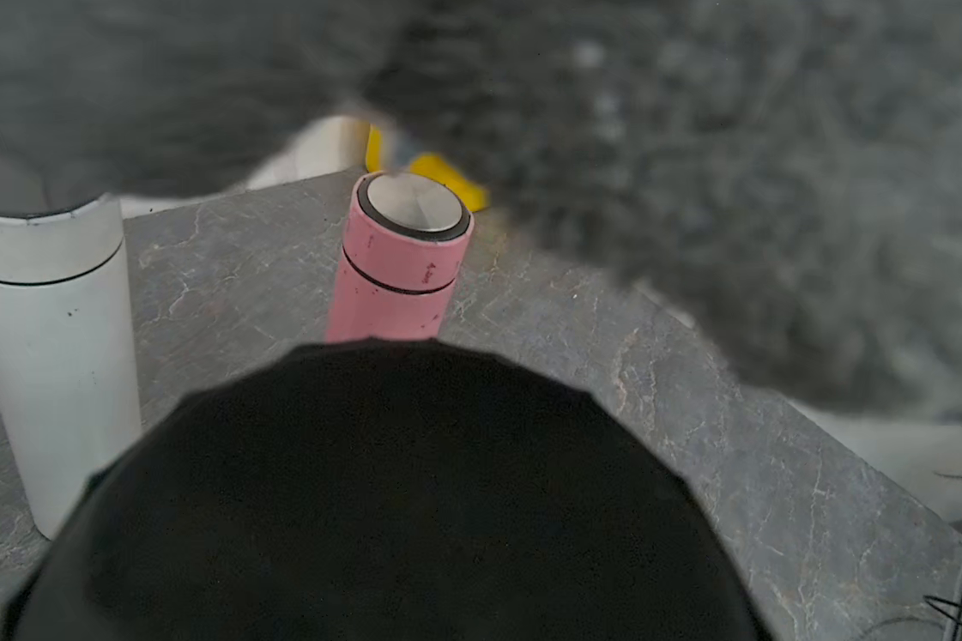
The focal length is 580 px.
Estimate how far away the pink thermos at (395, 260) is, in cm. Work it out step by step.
Physical size ≈ 5.7 cm
Endpoints: (341, 251), (459, 271)
Apparent size = √((459 − 341)² + (271 − 251)²) = 120 px
Depth = focal length × physical size / apparent size = 580 × 5.7 / 120 = 27.6 cm
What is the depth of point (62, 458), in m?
0.289
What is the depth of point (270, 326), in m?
0.511
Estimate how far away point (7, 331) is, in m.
0.237
